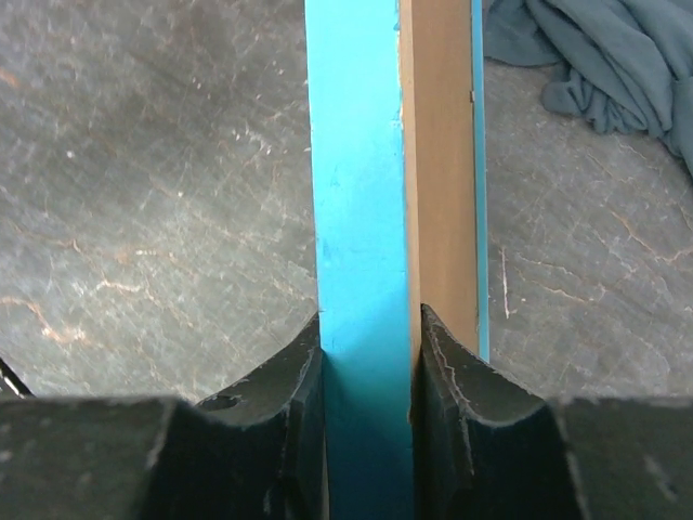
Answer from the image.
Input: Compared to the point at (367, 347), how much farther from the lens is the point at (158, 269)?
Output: The point at (158, 269) sits 13.2 in further back.
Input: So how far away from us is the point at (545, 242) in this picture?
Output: Maybe 17.4 in.
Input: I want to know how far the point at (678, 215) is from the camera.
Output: About 17.5 in.
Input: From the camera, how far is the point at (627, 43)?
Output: Looks like 15.1 in.
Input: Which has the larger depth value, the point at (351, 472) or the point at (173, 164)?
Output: The point at (173, 164), it's more distant.
